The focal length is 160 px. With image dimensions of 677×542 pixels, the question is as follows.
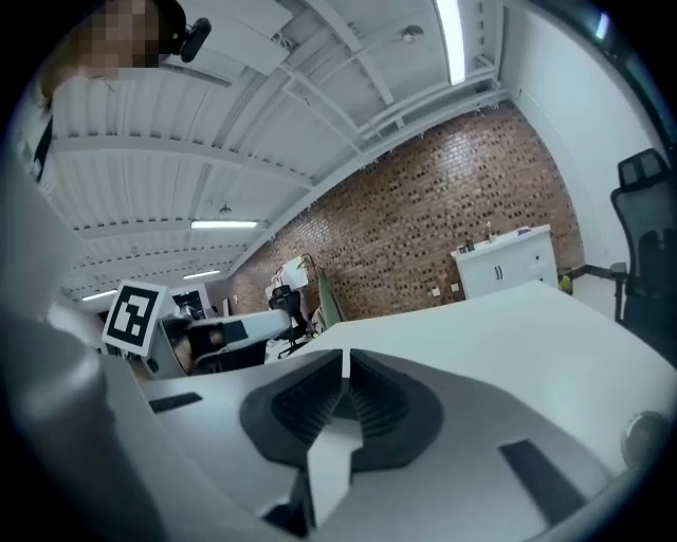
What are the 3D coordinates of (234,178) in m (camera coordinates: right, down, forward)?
(-1.582, -1.381, 1.909)

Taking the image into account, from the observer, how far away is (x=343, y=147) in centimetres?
209.3

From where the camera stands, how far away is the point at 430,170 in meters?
1.638

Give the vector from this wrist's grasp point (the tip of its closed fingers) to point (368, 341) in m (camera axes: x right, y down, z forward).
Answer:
(0.088, 0.154, 0.345)

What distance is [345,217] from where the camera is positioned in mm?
2402

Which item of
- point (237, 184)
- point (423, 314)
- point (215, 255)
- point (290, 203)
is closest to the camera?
point (423, 314)

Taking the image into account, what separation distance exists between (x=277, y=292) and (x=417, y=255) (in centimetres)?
196.2

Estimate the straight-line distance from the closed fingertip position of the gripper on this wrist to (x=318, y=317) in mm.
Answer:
2259

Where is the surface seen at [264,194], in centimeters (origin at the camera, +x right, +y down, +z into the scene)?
(-138.3, -140.4, 257.4)

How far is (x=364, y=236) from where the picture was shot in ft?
7.459

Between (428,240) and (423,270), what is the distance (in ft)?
1.227

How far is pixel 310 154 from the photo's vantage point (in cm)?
204.0

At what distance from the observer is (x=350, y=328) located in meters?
0.609

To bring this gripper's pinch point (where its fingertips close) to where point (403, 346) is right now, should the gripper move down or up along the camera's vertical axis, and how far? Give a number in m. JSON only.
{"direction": "down", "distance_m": 0.127}

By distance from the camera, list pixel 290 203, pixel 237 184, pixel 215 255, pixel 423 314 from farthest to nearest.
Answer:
pixel 215 255 → pixel 290 203 → pixel 237 184 → pixel 423 314

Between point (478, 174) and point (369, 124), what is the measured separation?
1401 mm

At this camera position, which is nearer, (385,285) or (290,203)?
(385,285)

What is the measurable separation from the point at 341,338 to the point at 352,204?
2.153 meters

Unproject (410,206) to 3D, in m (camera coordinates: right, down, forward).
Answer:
(0.877, -0.820, 1.851)

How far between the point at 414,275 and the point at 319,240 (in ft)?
5.375

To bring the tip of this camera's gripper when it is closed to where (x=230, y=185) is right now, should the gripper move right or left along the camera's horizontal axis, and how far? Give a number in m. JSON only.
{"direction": "left", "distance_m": 1.709}

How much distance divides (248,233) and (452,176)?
4.368 metres

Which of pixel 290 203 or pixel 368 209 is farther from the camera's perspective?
pixel 290 203

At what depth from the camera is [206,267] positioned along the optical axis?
14.801 ft

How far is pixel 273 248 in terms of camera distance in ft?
11.686

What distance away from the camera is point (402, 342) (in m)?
0.373

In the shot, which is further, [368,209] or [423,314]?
[368,209]
